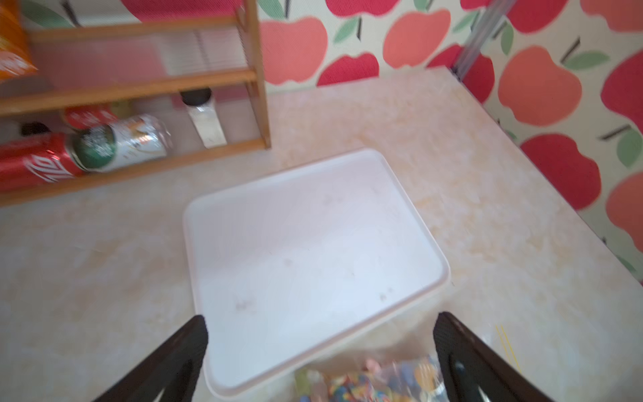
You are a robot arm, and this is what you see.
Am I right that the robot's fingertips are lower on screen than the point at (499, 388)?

No.

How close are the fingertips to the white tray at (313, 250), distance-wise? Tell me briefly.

Around 267 millimetres, I'd say.

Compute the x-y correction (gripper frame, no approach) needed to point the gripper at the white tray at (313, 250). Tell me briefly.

Shift 6 millimetres left and 146 millimetres down.

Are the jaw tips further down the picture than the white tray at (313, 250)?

Yes.

